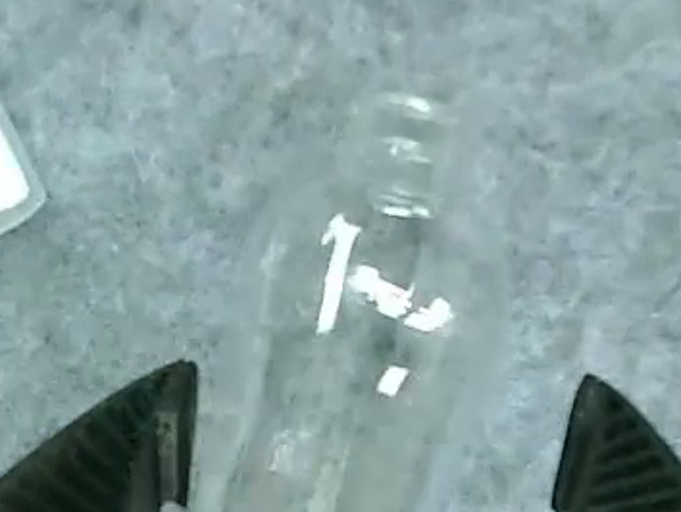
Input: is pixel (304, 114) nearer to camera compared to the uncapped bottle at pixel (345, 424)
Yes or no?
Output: Yes.
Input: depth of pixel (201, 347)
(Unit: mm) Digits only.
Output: 164
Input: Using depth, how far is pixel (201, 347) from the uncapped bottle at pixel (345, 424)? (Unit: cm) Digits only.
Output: 3
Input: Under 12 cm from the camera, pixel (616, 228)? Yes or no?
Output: No.
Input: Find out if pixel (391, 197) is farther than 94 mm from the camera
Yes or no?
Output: Yes.
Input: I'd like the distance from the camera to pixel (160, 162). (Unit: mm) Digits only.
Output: 146
